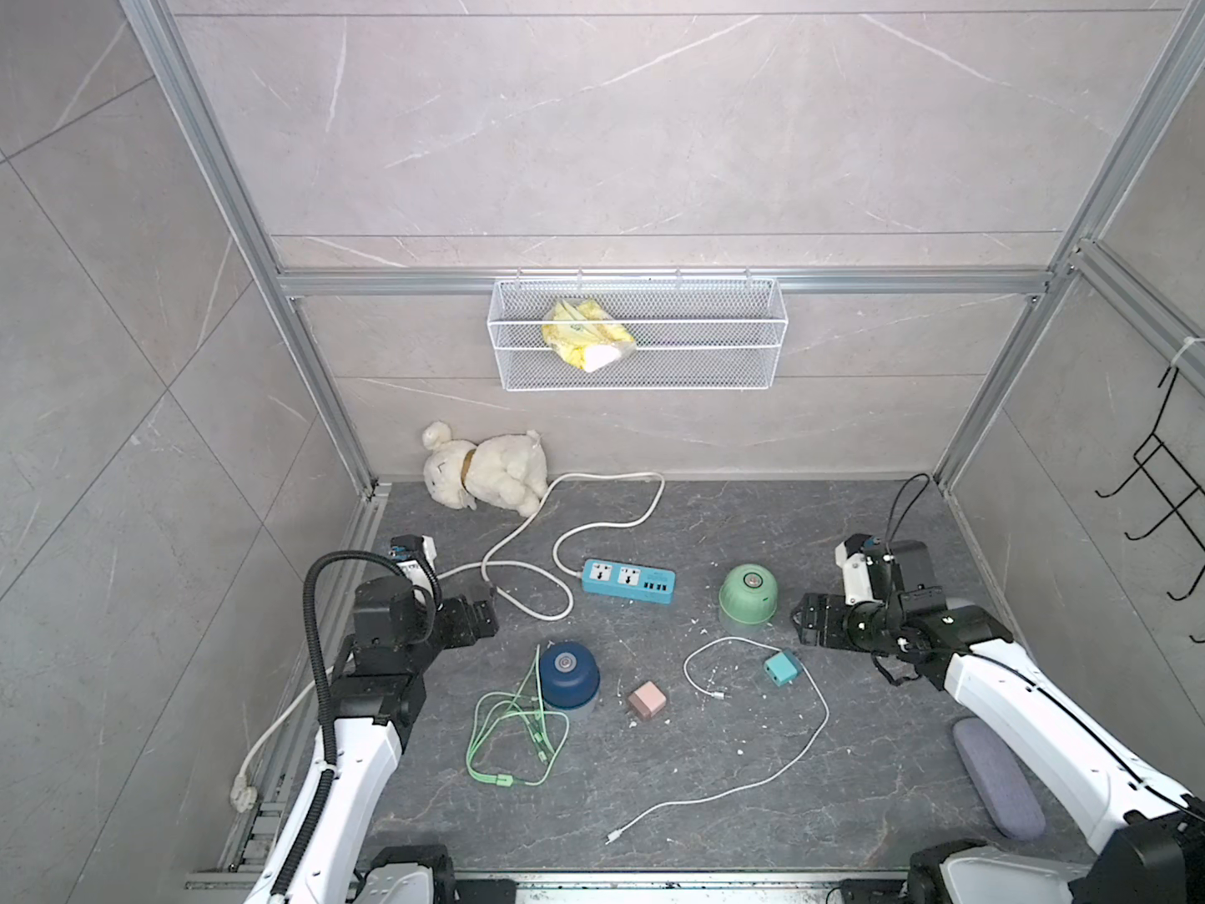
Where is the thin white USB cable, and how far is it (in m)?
(814, 684), 0.945 m
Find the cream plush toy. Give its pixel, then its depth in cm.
(515, 465), 111.2 cm
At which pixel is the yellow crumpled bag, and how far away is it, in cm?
(585, 333), 86.5 cm
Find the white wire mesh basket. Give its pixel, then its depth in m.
(723, 326), 0.929 m
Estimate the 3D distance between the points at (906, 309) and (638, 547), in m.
0.60
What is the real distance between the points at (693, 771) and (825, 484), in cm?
64.4
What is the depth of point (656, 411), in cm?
115.3
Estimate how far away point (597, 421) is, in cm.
116.3
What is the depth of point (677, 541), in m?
1.13
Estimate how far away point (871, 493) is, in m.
1.22
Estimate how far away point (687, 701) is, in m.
0.93
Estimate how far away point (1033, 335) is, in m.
0.99
